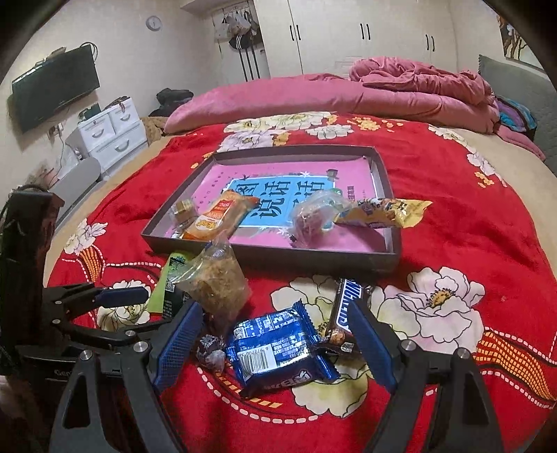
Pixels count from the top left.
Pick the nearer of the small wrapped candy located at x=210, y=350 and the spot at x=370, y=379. spot at x=370, y=379
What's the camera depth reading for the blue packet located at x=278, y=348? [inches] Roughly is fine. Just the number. 5
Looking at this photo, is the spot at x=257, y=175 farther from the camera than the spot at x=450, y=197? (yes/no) Yes
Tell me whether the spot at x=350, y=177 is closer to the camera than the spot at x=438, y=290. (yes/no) No
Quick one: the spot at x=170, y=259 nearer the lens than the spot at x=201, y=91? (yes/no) Yes
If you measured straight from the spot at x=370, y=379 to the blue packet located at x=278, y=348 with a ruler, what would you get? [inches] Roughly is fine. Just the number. 3
